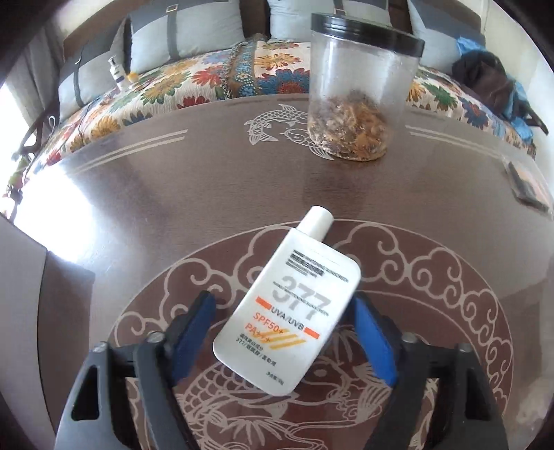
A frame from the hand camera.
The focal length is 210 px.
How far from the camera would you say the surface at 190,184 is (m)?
0.168 m
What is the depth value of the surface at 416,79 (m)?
0.437 m
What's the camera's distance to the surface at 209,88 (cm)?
41.7 cm
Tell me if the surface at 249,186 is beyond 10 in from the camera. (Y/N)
N
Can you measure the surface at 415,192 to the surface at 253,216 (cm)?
14.0 cm
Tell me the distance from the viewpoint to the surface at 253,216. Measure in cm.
15.1 cm
